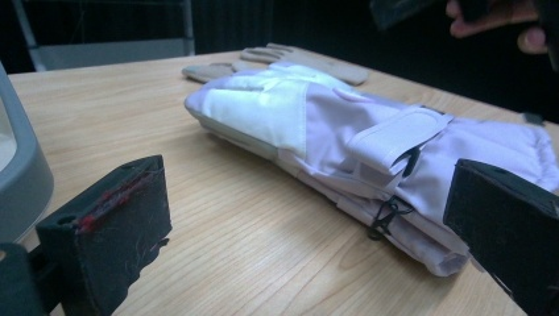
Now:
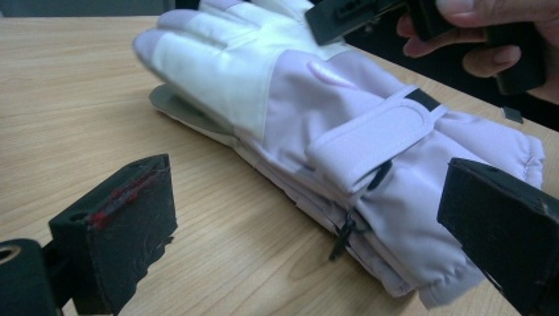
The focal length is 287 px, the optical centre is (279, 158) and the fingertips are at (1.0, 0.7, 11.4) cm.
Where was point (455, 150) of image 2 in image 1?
[471, 140]
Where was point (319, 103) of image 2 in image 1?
[348, 119]
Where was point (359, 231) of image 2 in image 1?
[402, 212]
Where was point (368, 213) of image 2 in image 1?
[407, 196]
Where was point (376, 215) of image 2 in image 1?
[415, 196]
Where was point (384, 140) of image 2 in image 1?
[408, 133]
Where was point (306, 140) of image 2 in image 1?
[343, 147]
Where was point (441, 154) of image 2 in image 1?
[459, 143]
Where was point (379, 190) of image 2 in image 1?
[412, 175]
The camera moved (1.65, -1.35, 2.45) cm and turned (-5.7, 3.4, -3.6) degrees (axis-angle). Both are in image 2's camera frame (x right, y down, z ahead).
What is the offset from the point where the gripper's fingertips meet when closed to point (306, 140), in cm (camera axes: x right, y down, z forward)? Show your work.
In image 1: (343, 147)
Lens distortion: small
Corrected for the turn = (343, 147) rotated by (5.7, -3.4, 3.6) degrees = (327, 122)
Disparity in x = 327 - 306 = 21 px
Pixels from centre = 327 - 279 = 48 px
Depth = (focal length · move right - pixels from centre · move ahead) / disparity = (287 · 1.65 - 48 · 2.45) / 21 = (473.55 - 117.6) / 21 = 355.95 / 21 = 16.9 cm
Right of the camera = (x - centre x) · depth / focal length = (306 - 279) · 16.9 / 287 = 1.6 cm
Down from the camera = (y - centre y) · depth / focal length = (140 - 158) · 16.9 / 287 = -1.1 cm
Offset = (right, down, depth) - fingertips = (1.6, -1.1, 16.9) - (1.0, 0.7, 11.4) = (0.6, -1.8, 5.5) cm
Would closing now pinch that exact spot? no
